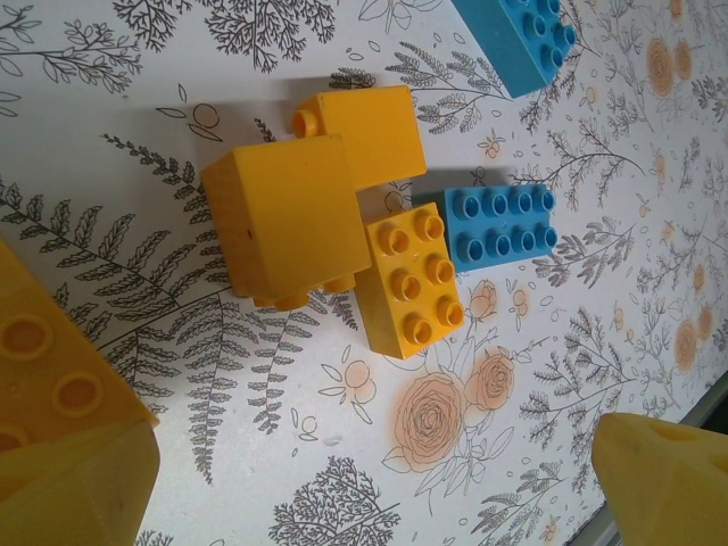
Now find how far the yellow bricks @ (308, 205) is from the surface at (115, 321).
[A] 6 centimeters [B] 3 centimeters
[A] 6 centimeters
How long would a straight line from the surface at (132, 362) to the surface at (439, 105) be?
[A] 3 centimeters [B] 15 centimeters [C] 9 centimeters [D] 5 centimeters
[B] 15 centimeters
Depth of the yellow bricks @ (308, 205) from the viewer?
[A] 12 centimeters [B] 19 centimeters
[A] 12 centimeters
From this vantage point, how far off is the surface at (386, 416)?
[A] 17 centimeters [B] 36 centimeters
[A] 17 centimeters
